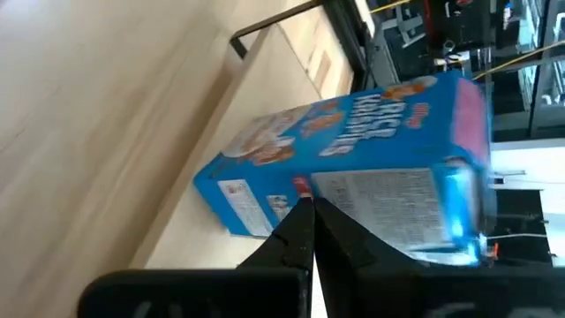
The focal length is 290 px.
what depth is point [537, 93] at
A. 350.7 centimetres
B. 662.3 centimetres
A. 350.7 centimetres
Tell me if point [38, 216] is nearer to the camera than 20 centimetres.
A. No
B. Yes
B. Yes
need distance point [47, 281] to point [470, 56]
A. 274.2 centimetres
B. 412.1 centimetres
A. 274.2 centimetres
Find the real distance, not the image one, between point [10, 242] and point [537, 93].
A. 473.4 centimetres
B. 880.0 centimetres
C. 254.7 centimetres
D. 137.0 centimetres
A. 473.4 centimetres
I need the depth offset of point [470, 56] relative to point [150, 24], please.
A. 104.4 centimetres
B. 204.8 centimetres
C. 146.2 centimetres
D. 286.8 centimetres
B. 204.8 centimetres
